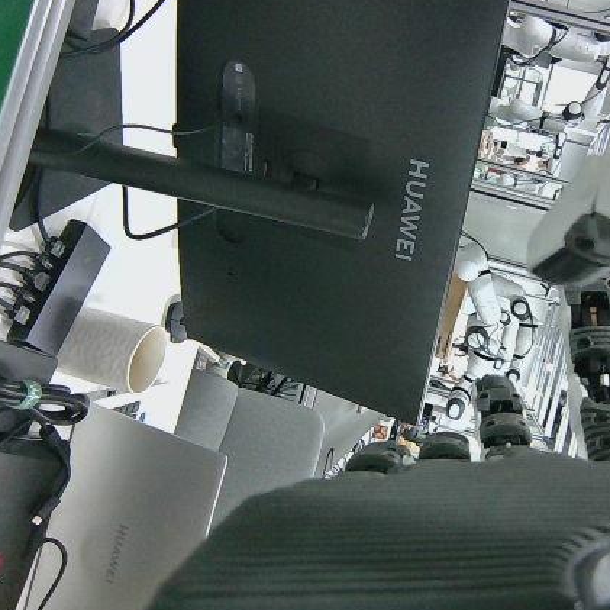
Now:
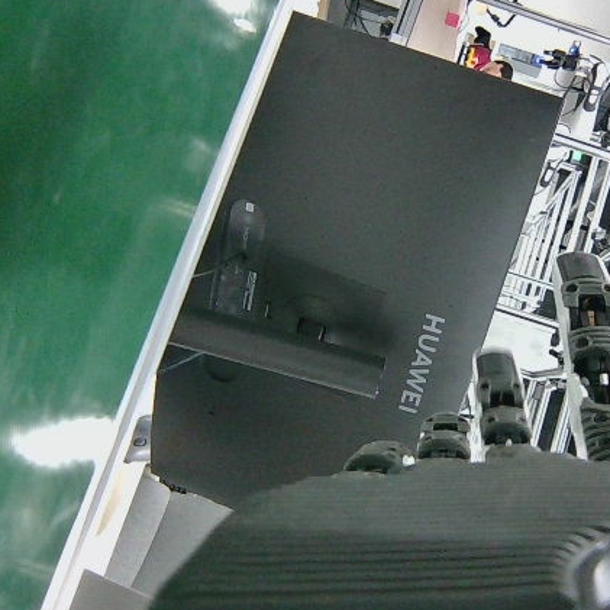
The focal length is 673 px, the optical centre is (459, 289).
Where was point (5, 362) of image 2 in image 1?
out of view
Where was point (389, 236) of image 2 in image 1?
[368, 85]
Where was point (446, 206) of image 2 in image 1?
[420, 48]
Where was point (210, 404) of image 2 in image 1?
[230, 267]
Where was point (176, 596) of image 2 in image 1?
on the gripper
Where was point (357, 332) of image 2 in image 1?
[349, 185]
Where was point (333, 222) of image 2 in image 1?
[317, 76]
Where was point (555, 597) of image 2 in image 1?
on the gripper
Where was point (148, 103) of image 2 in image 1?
out of view
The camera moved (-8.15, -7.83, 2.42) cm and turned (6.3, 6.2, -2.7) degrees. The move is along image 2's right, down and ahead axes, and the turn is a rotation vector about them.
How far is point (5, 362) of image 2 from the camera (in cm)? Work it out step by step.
In image 1: out of view, so can't triangulate
Depth by eye: about 13.9 cm
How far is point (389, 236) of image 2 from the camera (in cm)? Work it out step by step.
In image 1: (368, 85)
Lens distortion: small
Without the rotation = (368, 85) rotated by (-6.3, -6.2, 2.7) degrees = (304, 155)
Shift in x = 304 - 389 = -85 px
Pixels from centre = 304 - 459 = -155 px
Depth = (focal length * move right - pixels from centre * move ahead) / shift = (673 * (-8.15) - (-155) * 2.42) / (-85) = (-5484.95 - (-375.1)) / (-85) = -5109.85 / (-85) = 60.1 cm
